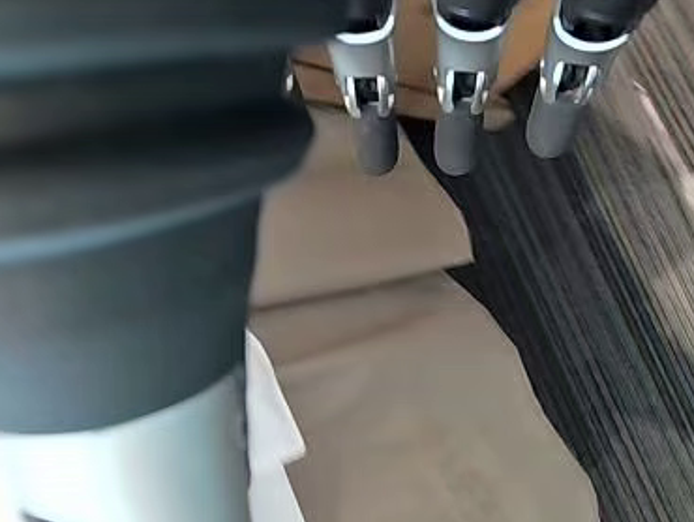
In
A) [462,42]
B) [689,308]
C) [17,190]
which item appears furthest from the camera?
[689,308]

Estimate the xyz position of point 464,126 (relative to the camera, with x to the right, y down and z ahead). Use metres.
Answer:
(0.037, -0.042, 0.176)

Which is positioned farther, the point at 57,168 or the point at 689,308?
the point at 689,308

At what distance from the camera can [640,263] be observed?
0.624 m

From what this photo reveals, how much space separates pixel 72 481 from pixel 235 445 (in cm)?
1.9

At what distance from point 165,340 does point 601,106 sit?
699mm

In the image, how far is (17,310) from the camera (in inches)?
2.26

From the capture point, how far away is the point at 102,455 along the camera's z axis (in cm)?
6.7

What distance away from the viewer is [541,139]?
0.168 m

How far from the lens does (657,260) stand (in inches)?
24.13

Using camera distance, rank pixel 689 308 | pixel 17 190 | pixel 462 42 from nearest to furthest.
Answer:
pixel 17 190 < pixel 462 42 < pixel 689 308

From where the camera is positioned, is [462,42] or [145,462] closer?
[145,462]

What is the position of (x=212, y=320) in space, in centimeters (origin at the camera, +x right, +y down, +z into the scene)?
(-1.5, 0.7, 6.7)

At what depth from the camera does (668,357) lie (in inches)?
23.49

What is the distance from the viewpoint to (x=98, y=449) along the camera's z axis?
66 millimetres

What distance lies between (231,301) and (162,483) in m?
0.024

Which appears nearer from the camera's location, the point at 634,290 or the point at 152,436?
the point at 152,436

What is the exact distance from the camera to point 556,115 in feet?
0.509

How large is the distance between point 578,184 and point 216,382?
0.676m

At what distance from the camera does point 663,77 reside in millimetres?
613

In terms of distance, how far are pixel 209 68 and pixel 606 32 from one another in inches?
3.80

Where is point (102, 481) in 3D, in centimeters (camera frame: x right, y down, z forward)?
(-2.8, 2.6, 6.8)
